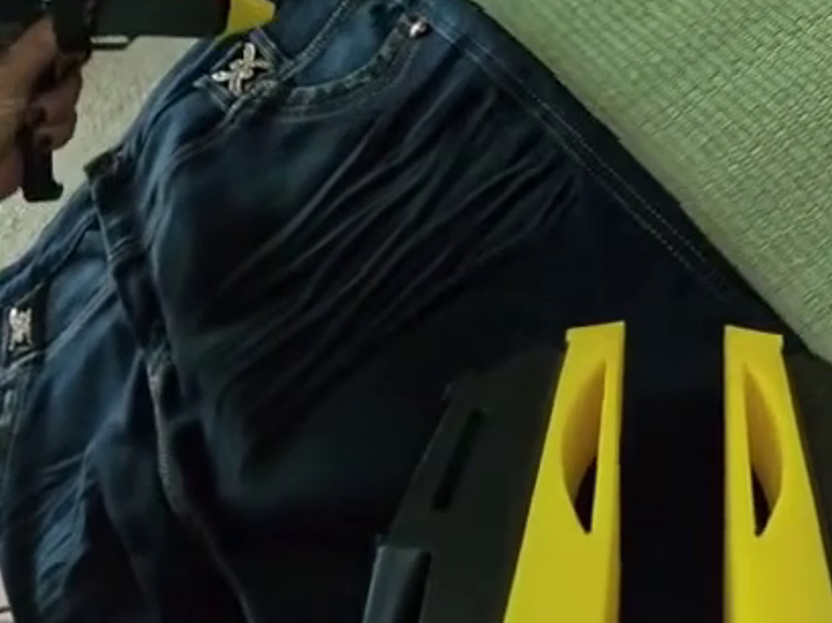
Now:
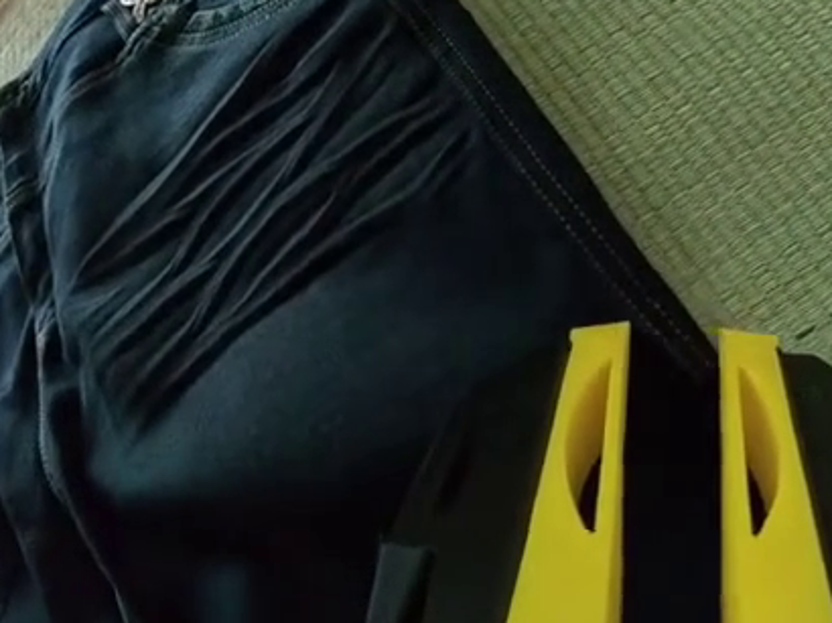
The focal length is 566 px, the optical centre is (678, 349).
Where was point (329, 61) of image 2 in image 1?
[442, 125]
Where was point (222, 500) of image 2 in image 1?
[360, 509]
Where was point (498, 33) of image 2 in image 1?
[590, 97]
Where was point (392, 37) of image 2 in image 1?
[495, 105]
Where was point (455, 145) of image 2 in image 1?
[567, 190]
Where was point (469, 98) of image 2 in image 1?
[570, 152]
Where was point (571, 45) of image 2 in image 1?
[655, 104]
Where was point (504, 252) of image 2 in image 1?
[620, 275]
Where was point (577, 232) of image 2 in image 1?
[681, 254]
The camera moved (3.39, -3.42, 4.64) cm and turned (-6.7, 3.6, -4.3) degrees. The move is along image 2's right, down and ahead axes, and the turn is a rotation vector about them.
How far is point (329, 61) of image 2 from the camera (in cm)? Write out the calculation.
Match in image 1: (442, 125)
Lens distortion: too large to triangulate
Depth by eye ~ 25.7 cm
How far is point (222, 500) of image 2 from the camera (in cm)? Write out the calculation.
Match in image 1: (360, 509)
Lens distortion: too large to triangulate
Depth by eye ~ 22.6 cm
